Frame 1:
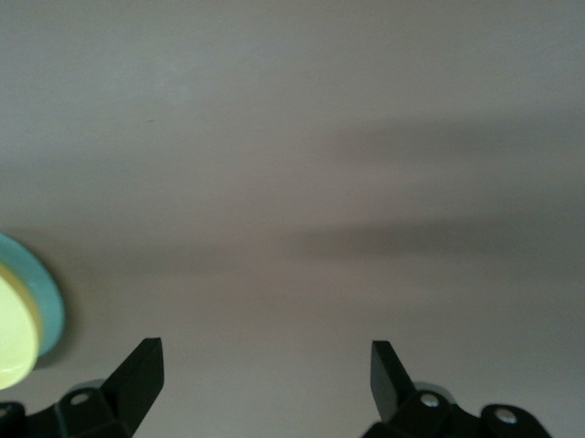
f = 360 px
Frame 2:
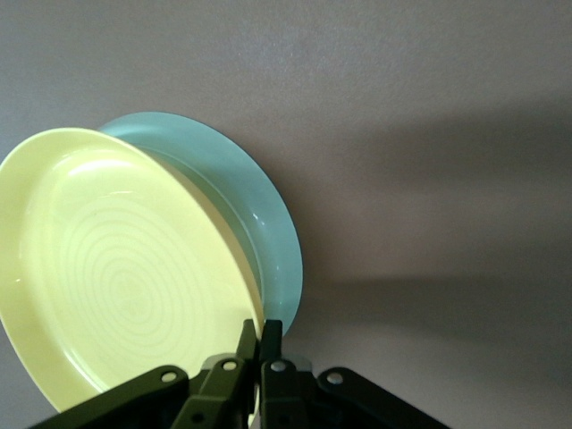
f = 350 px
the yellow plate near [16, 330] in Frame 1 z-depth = 0.369 m
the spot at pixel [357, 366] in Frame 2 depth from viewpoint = 0.213 m
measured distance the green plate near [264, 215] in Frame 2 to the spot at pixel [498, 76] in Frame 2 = 0.130 m
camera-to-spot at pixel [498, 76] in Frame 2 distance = 0.144 m
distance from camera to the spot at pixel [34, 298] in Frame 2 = 0.230 m
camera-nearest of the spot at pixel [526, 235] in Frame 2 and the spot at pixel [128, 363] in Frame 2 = The spot at pixel [526, 235] in Frame 2
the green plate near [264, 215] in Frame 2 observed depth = 0.199 m
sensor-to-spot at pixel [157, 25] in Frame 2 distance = 0.189 m
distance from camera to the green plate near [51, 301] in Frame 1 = 0.383 m
